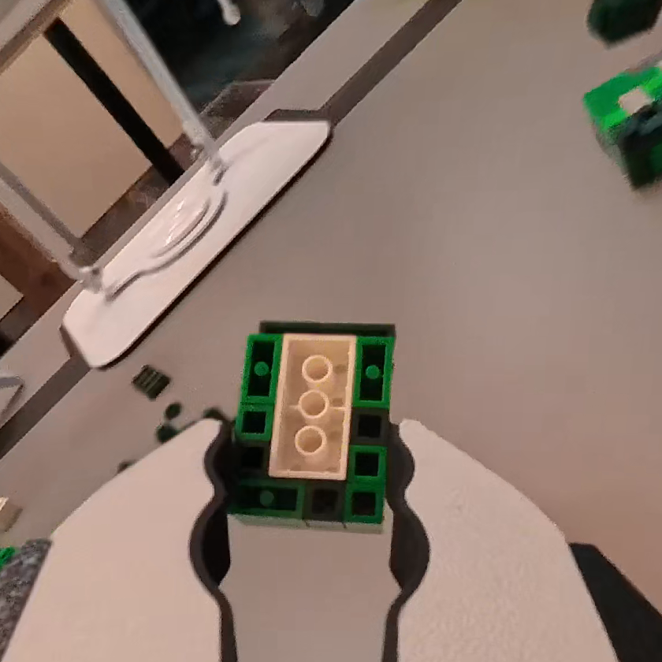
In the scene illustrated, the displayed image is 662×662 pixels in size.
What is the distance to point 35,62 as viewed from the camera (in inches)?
136.84

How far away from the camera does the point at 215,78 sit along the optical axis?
4105mm

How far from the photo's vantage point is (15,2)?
1.269 feet

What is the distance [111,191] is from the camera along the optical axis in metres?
3.79

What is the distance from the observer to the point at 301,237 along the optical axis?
0.38 m

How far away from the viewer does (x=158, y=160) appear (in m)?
1.59

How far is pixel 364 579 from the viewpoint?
183 millimetres

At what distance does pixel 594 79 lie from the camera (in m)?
0.32
